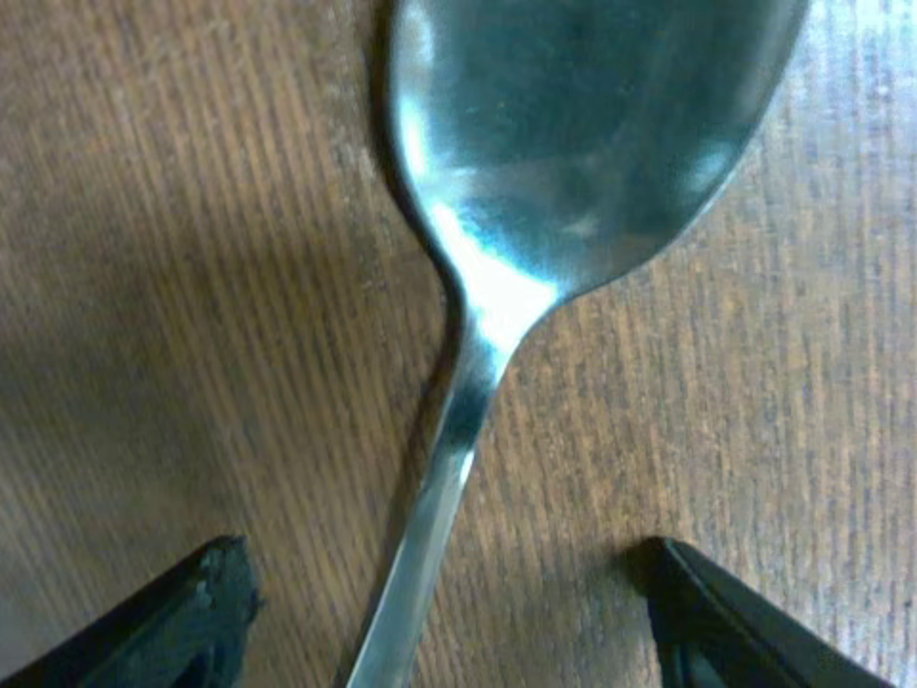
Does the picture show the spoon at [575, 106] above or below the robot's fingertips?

The spoon at [575, 106] appears above the robot's fingertips in the picture.

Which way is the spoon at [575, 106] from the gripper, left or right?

The spoon at [575, 106]? right.

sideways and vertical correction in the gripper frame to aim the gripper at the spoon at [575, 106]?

You'd move 1.6cm to the right and 6.6cm up.

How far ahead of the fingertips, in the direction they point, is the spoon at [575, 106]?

It's 0.8cm.

